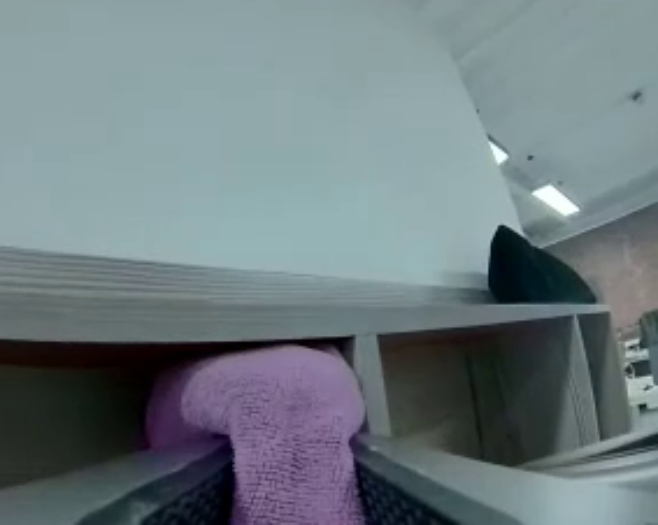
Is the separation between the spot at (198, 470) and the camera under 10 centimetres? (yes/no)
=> Yes.
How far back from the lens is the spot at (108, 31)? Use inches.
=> The camera is 9.6 inches from the spot at (108, 31).
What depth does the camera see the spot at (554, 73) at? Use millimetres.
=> Looks like 1880 millimetres.
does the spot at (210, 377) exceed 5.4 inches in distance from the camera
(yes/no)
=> No.
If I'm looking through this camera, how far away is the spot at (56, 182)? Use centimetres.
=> Roughly 18.9 centimetres.
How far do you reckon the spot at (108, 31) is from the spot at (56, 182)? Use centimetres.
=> About 16.7 centimetres apart.
